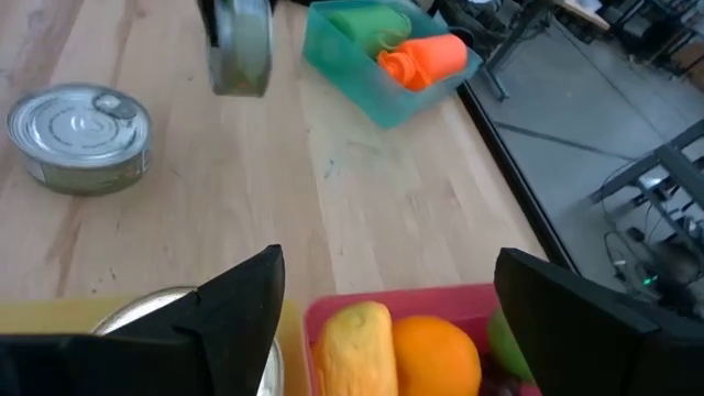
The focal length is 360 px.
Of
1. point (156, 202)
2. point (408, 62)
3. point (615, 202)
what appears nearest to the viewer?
point (156, 202)

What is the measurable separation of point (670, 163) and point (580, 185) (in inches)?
21.93

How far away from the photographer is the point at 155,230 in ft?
0.871

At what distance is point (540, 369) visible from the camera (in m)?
0.083

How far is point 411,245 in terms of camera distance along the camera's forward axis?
14.29 inches

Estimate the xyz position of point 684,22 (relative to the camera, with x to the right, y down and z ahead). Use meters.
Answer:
(4.029, -2.140, 4.270)

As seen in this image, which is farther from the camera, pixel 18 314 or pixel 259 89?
pixel 259 89

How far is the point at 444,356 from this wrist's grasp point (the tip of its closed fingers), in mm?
146

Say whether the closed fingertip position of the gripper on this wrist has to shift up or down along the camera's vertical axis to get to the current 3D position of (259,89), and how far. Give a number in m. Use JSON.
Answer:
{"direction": "up", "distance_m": 0.110}

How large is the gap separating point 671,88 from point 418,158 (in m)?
6.815

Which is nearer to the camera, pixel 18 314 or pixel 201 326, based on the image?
pixel 201 326

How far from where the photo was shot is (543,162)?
2511 millimetres

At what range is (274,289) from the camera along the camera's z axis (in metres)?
0.094

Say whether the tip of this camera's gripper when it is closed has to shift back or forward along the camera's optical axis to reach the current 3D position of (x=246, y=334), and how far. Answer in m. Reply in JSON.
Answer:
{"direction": "back", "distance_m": 0.031}

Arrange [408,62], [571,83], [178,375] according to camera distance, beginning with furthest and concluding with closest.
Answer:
[571,83], [408,62], [178,375]

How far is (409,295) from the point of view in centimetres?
24.5

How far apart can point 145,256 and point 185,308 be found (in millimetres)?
220

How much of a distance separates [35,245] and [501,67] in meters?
3.380

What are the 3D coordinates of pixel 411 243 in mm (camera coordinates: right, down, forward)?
(60, 46, 365)

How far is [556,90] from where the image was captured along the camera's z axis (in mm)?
3481

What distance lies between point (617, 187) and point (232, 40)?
2882 millimetres

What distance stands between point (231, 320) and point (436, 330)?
19.4cm

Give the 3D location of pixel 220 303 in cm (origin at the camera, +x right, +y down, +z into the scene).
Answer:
(-2.6, 2.0, 6.8)

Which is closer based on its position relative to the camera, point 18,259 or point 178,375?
point 178,375

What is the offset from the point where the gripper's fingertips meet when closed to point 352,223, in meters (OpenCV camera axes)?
(-0.011, 0.006, 0.240)

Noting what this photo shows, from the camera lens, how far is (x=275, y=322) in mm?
96

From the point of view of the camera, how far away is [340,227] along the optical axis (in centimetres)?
34.0
